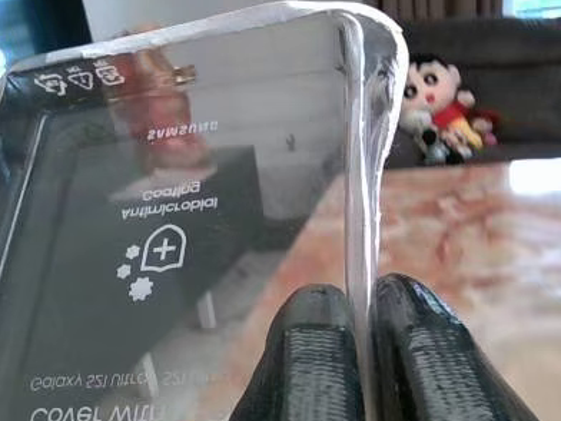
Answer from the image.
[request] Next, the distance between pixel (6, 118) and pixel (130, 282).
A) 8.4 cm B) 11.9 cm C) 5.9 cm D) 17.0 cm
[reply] C) 5.9 cm
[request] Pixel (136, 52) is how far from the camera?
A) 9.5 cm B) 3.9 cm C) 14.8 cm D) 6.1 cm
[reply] C) 14.8 cm
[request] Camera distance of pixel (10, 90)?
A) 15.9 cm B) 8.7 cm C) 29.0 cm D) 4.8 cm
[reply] A) 15.9 cm
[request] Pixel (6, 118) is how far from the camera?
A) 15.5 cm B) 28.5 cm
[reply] A) 15.5 cm
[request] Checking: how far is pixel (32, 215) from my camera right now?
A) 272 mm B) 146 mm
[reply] B) 146 mm
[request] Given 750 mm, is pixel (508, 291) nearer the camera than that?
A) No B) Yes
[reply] B) Yes
